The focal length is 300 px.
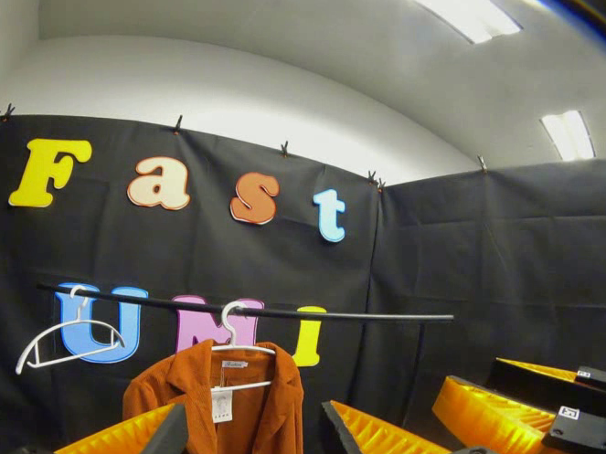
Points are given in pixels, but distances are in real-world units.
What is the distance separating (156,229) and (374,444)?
40.49 inches

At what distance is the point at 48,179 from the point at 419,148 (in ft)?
7.61

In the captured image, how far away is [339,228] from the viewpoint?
1.31 m

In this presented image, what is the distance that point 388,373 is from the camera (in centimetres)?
110.7

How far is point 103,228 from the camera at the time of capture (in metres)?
0.85

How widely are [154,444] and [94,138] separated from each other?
1.25 metres

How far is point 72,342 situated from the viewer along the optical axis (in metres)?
0.70

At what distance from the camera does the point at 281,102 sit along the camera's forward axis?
5.714 feet

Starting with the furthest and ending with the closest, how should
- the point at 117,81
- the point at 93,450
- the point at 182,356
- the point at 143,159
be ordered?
the point at 117,81 > the point at 143,159 > the point at 182,356 > the point at 93,450

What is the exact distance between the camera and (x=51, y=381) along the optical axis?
1.927 feet

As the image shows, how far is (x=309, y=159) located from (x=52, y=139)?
1156 millimetres

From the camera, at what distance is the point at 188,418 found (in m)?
0.35

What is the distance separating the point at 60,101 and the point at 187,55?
0.90m

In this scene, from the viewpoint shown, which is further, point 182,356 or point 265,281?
point 265,281

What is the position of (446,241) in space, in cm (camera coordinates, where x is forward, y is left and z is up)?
(112.4, -60.4, -4.6)

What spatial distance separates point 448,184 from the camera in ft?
4.12

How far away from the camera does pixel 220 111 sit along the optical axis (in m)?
1.49

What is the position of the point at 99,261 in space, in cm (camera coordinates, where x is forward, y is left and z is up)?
(81.3, 68.7, -11.1)

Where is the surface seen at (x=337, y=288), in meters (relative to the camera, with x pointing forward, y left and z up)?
(1.219, -0.153, -0.291)

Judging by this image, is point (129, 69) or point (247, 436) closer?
point (247, 436)

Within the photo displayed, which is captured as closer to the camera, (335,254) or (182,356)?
(182,356)

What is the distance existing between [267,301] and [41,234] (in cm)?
90.5

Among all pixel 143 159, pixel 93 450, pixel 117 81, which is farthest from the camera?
pixel 117 81
